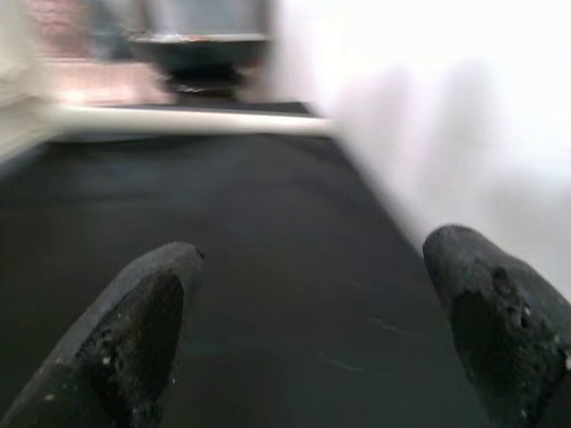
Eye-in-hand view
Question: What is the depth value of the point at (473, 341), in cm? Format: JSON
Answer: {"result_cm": 7.6}

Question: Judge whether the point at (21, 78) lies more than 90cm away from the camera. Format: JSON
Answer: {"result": false}

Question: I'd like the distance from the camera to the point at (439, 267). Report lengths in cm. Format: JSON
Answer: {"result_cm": 9.0}

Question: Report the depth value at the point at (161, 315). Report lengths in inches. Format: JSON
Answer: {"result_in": 2.9}

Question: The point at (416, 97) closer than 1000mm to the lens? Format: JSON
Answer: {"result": true}

